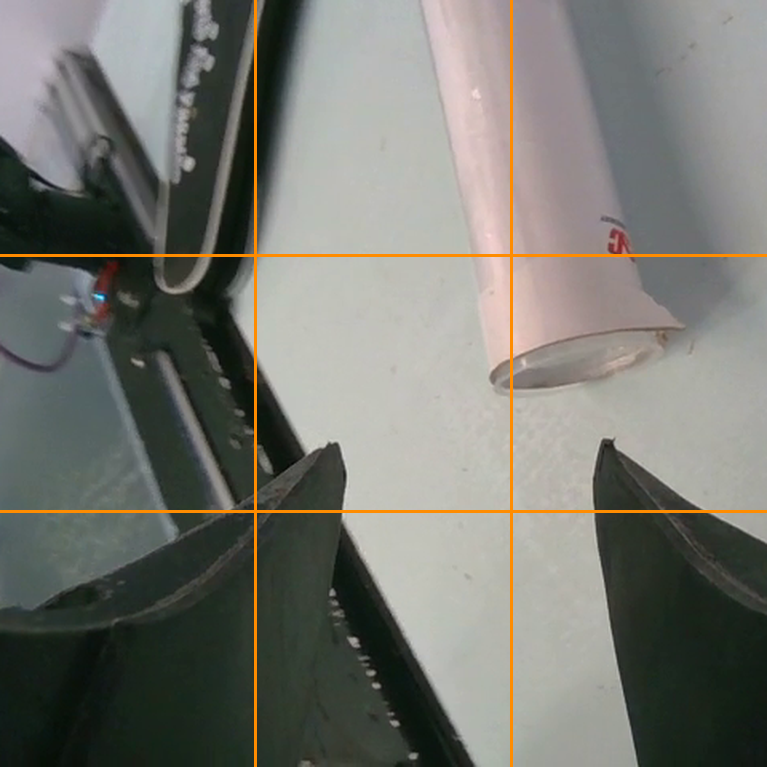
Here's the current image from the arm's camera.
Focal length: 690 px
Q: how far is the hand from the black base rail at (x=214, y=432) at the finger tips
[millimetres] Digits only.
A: 391
